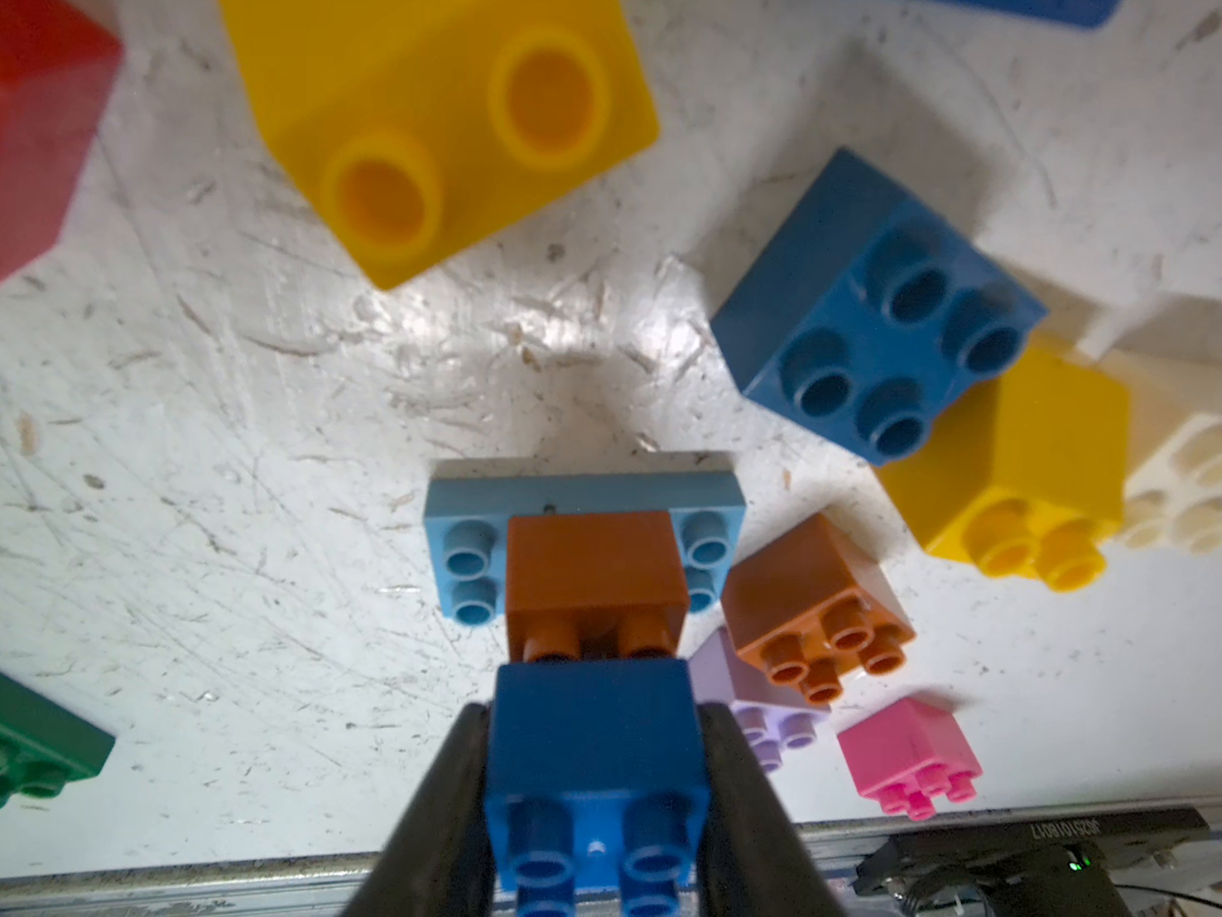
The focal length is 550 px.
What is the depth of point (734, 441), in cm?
11.2
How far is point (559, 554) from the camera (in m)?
0.10
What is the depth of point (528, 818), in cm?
6.7
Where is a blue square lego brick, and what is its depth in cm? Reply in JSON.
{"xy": [872, 314], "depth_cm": 7.3}
